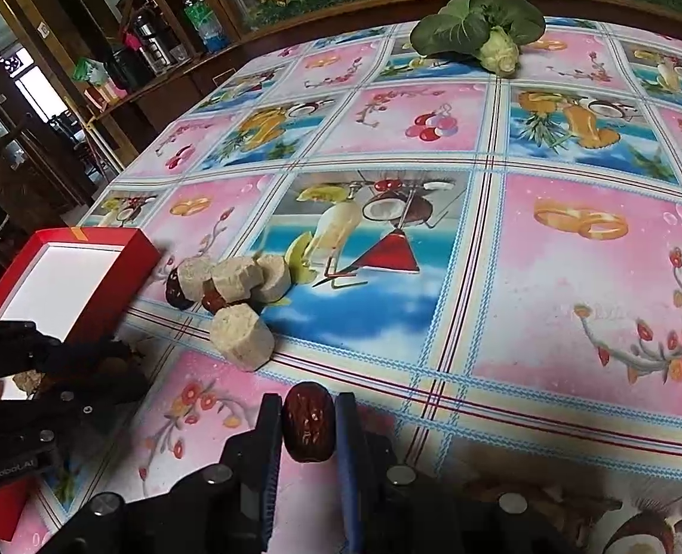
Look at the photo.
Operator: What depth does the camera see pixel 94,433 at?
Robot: 16.6 cm.
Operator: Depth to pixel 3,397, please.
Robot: 20.6 cm.
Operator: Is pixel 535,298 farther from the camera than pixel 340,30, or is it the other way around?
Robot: Pixel 340,30.
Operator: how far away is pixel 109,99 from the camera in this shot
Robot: 152.0 cm.
